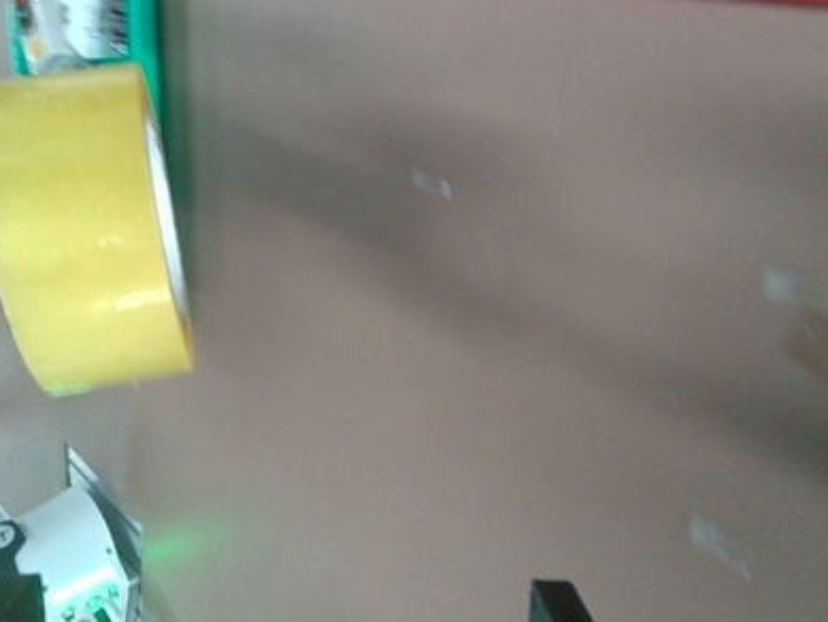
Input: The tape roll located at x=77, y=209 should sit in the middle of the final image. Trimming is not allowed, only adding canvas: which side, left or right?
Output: left
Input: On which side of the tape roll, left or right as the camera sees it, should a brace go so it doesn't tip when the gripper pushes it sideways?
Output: left
